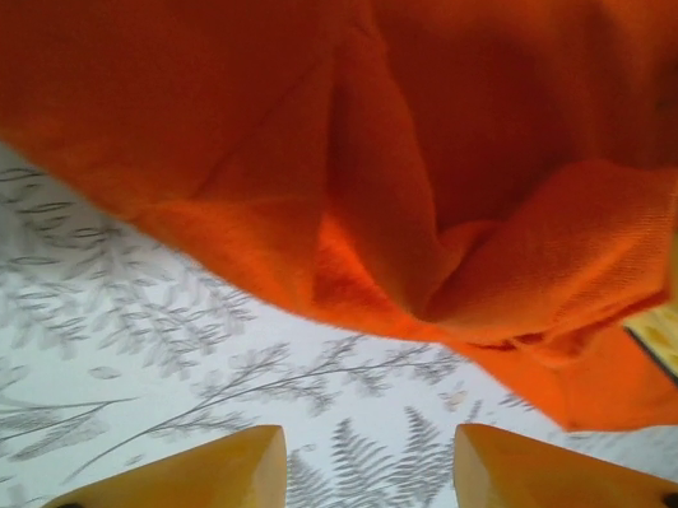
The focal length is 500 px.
Q1. Let me check the distance from point (495, 189) to point (543, 5). Use centimeters. Digits only.
A1. 5

Q2. Camera-to-point (65, 154) range? Use centimeters. Digits only.
A2. 9

Q3. What's the z-distance of point (256, 302) from the camera? Use centimeters. Digits only.
A3. 13

